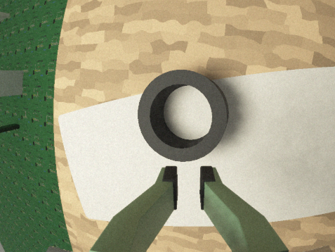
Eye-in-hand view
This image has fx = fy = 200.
- depth at the spot at pixel (267, 63): 23.4 centimetres
- lens-to-spot at pixel (308, 134) distance: 22.6 centimetres
- further back: the spot at pixel (66, 231) or the spot at pixel (333, 34): the spot at pixel (66, 231)
- farther target (the spot at pixel (102, 43), the spot at pixel (310, 218)): the spot at pixel (102, 43)
